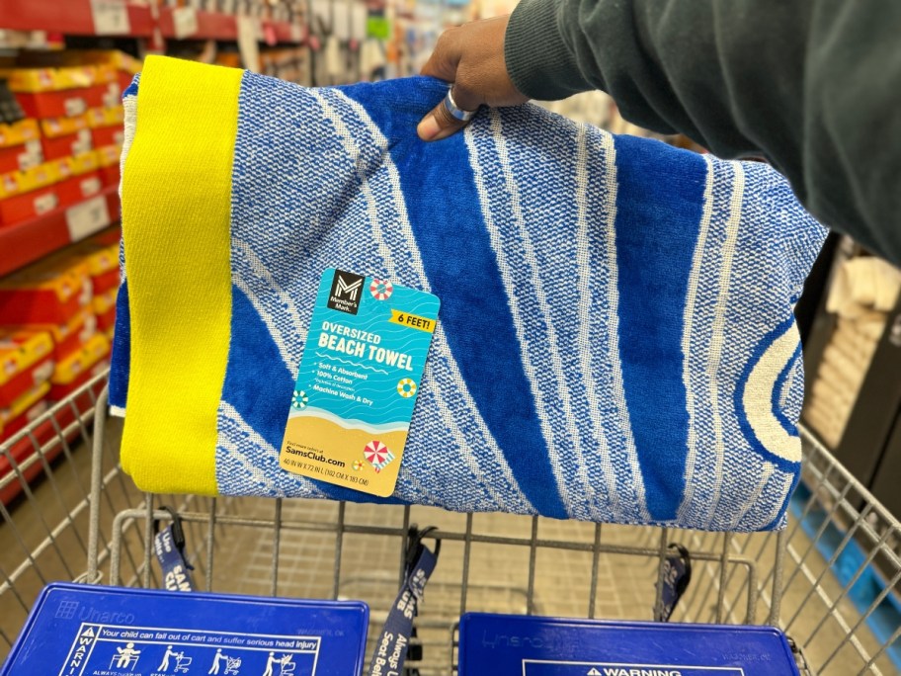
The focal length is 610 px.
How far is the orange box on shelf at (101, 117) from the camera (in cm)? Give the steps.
Endpoints: (86, 118), (123, 114)
Physical size ≈ 9.6 cm
Apparent size = √((123 − 86)² + (118 − 114)²) = 37 px
Depth = focal length × physical size / apparent size = 610 × 9.6 / 37 = 158.3 cm
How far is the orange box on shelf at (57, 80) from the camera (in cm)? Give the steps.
Endpoints: (7, 81), (95, 77)
Physical size ≈ 18.9 cm
Apparent size = √((95 − 7)² + (81 − 77)²) = 88 px
Depth = focal length × physical size / apparent size = 610 × 18.9 / 88 = 131.0 cm
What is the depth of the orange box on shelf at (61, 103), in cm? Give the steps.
Endpoints: (21, 106), (120, 96)
Physical size ≈ 22.6 cm
Apparent size = √((120 − 21)² + (106 − 96)²) = 100 px
Depth = focal length × physical size / apparent size = 610 × 22.6 / 100 = 137.9 cm
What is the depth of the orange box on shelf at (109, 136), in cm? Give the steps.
Endpoints: (91, 138), (122, 133)
Physical size ≈ 8.3 cm
Apparent size = √((122 − 91)² + (138 − 133)²) = 31 px
Depth = focal length × physical size / apparent size = 610 × 8.3 / 31 = 163.3 cm
